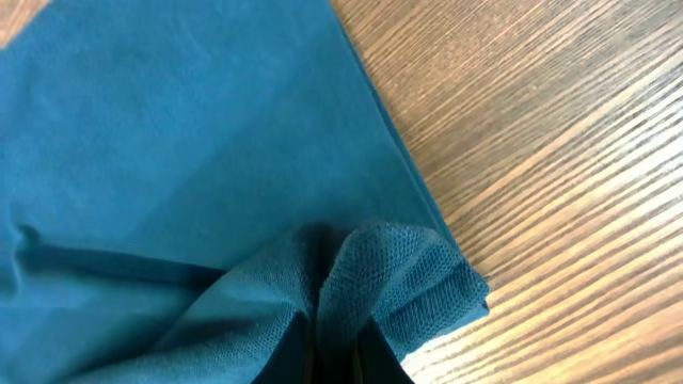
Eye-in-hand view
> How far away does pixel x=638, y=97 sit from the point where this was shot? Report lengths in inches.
It's 6.1 in away.
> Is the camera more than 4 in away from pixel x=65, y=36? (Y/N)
Y
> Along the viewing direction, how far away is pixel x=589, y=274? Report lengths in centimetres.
It's about 17.9 cm away.
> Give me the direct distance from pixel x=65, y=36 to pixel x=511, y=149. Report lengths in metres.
Roughly 0.254 m in a straight line.
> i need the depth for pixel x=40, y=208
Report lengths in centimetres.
It's roughly 23.4 cm from the lens.
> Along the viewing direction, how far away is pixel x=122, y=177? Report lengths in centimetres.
That's 21.6 cm.
